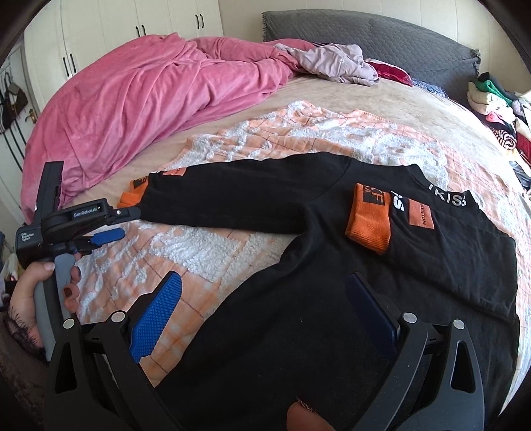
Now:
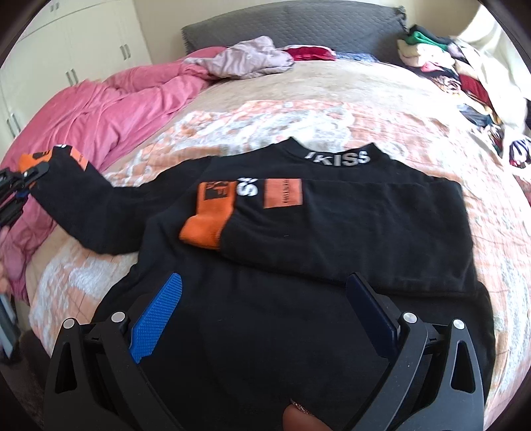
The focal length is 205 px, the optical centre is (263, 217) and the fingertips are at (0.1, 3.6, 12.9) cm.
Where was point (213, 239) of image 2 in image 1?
[383, 243]
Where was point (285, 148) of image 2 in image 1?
[412, 173]
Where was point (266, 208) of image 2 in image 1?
[411, 224]
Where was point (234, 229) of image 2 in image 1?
[399, 238]
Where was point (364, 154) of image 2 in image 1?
[464, 198]
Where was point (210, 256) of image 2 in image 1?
[369, 256]
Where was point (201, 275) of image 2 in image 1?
[370, 273]
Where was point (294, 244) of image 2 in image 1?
[435, 261]
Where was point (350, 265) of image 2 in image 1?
[462, 284]
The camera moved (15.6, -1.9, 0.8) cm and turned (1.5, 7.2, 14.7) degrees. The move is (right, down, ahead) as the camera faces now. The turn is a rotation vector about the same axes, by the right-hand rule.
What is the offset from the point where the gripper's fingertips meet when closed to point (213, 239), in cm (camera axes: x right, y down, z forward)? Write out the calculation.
Same point in image 1: (383, 243)
Lens distortion: too large to triangulate
Depth by eye ≈ 19.9 cm
Right of the camera ≈ -5.0 cm
Down from the camera ≈ 2.1 cm
From the fingertips = (right, down, depth) - fingertips = (-5.0, 2.1, 19.9) - (0.1, 3.6, 12.9) = (-5.1, -1.5, 7.0) cm
Between the fingers? no
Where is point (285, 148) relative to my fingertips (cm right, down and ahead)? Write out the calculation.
Same point in image 1: (412, 173)
Lens distortion: too large to triangulate
Depth by eye ≈ 29.3 cm
Right of the camera ≈ 3.2 cm
Down from the camera ≈ -10.4 cm
From the fingertips = (right, down, depth) - fingertips = (3.2, -10.4, 29.3) - (0.1, 3.6, 12.9) = (3.1, -14.0, 16.4) cm
Between the fingers? no
